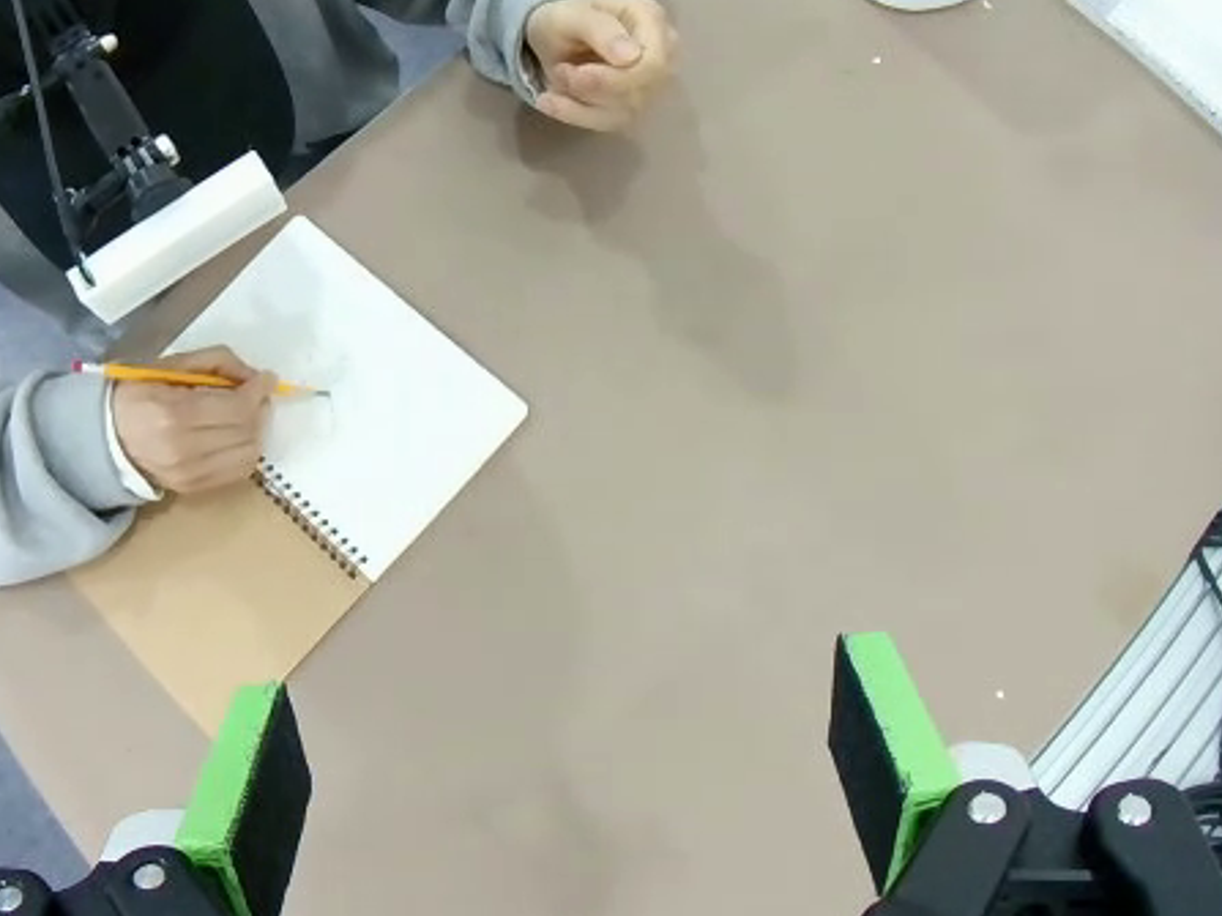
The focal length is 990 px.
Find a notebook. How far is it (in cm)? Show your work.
Pixel: (222, 586)
Endpoints: (116, 631), (416, 312)
Size in the image = √((416 − 116)² + (631 − 312)²) = 438 px
Real size ≈ 28.1 cm
Distance from the camera = focal length × real size / size in the image = 990 × 28.1 / 438 = 63.5 cm
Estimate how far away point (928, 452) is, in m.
0.554
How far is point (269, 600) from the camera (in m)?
0.582
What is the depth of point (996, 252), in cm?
58.2
